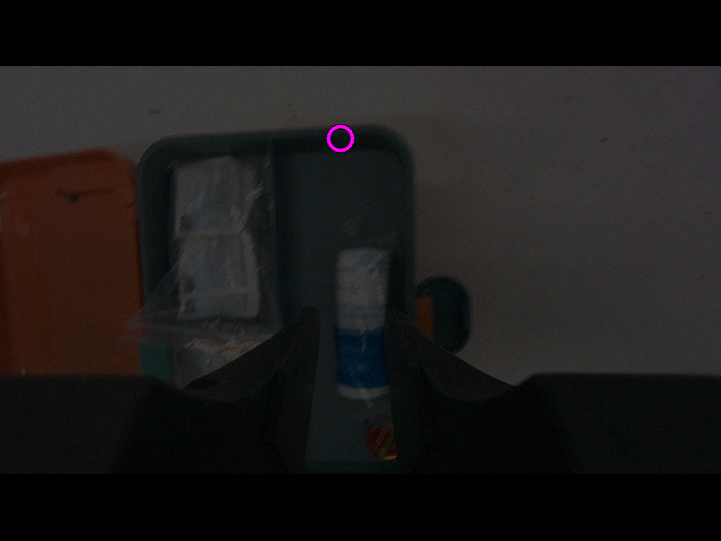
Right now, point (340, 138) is 10 centimeters from the gripper tips.
